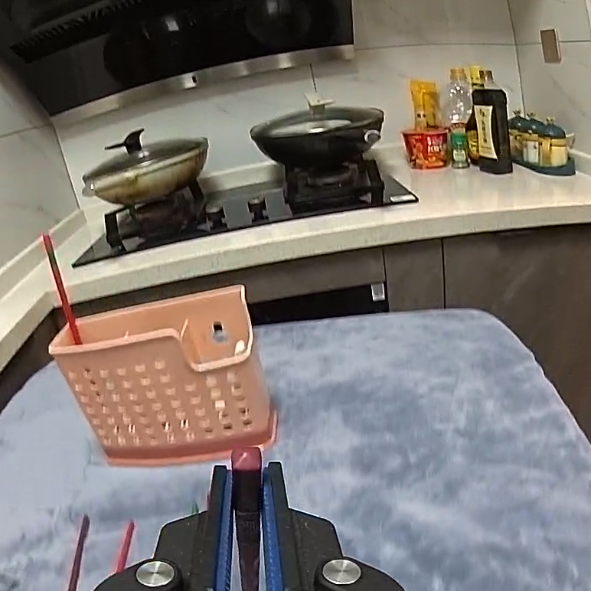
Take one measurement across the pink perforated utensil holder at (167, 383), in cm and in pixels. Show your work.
Real span ≈ 15.8 cm
Edge pixels: (143, 305), (183, 462)
Span in pixels = √((183 − 143)² + (462 − 305)²) = 162 px
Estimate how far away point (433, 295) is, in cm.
89.1
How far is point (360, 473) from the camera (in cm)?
38.4
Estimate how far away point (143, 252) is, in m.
0.960
